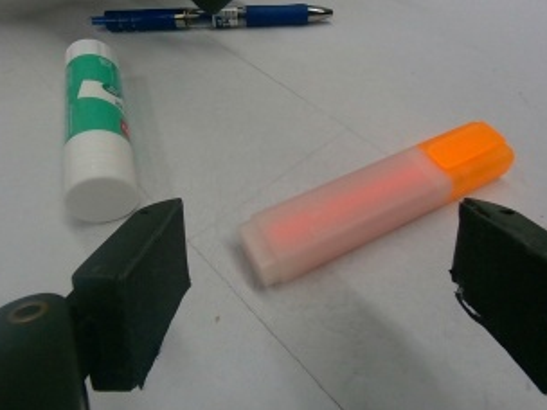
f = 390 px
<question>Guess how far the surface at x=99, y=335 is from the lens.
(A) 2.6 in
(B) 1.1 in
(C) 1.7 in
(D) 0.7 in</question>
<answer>A</answer>
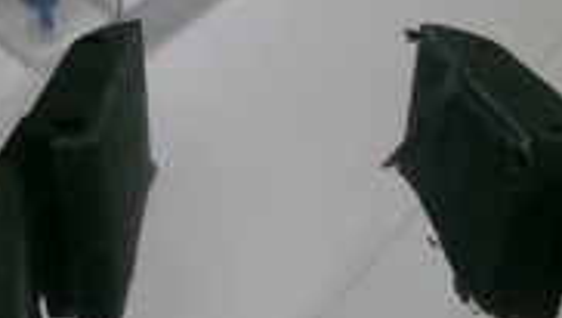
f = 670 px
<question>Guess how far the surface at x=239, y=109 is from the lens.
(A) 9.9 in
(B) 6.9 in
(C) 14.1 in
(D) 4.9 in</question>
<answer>A</answer>
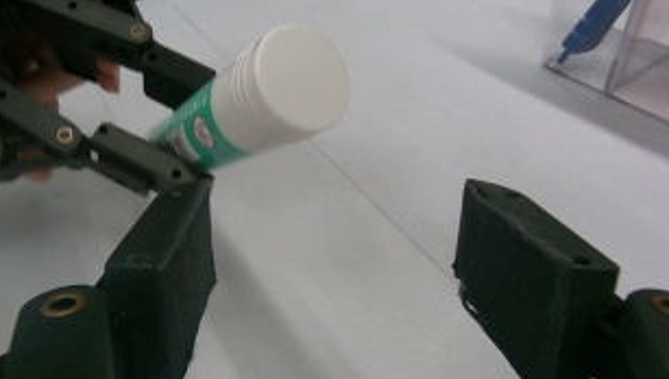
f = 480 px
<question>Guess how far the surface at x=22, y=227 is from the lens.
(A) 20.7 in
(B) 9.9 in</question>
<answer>B</answer>
